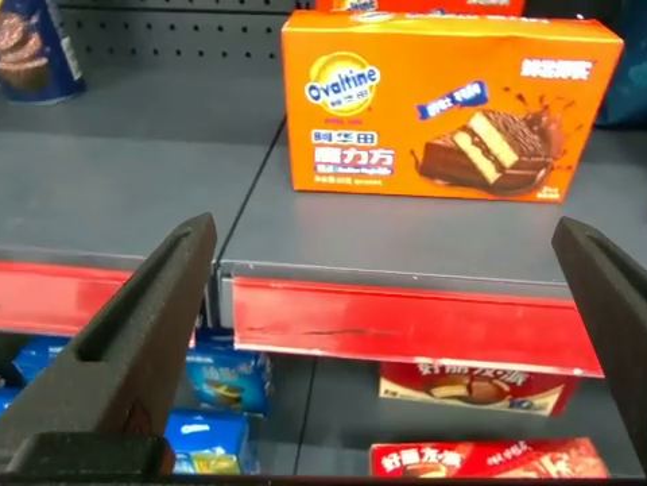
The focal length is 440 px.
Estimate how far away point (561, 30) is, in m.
0.242
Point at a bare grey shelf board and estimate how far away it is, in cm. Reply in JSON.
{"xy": [341, 238], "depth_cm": 26.1}
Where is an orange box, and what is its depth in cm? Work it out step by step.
Position in the image: (444, 103)
Edges: (286, 98), (594, 112)
Span in pixels = sqrt((594 - 286)**2 + (112 - 98)**2) = 308 px
Actual span ~ 18.3 cm
Depth = focal length * actual span / span in pixels = 440 * 18.3 / 308 = 26.1 cm
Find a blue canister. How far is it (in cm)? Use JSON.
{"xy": [22, 35], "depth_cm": 35.2}
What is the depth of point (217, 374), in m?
0.568
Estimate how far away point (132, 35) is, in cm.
44.2
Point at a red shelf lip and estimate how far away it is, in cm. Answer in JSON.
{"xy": [306, 317], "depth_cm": 24.1}
